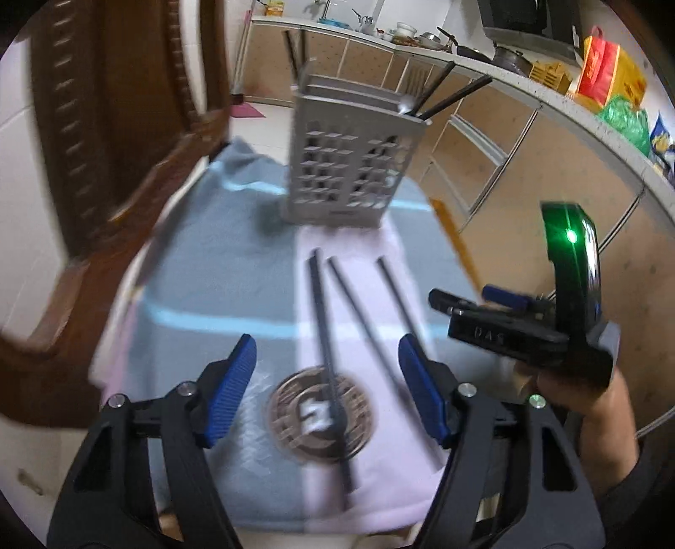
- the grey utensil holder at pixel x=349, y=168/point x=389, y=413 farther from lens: the grey utensil holder at pixel x=349, y=168
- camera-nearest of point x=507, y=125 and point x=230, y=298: point x=230, y=298
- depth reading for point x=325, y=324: 24 cm
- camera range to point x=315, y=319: 24 cm
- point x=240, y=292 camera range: 24 cm
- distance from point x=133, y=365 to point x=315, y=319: 16 cm
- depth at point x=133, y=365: 14 cm
